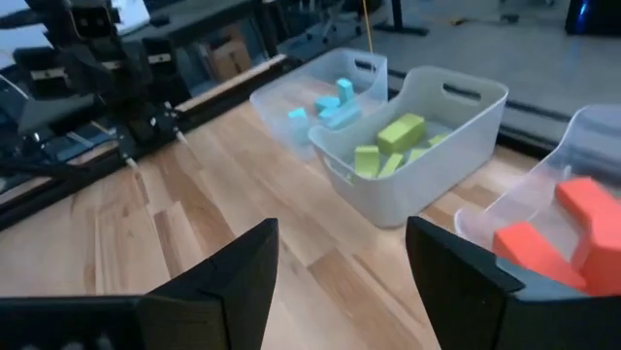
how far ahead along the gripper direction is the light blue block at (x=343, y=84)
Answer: 412 millimeters
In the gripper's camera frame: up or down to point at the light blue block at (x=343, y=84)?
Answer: up
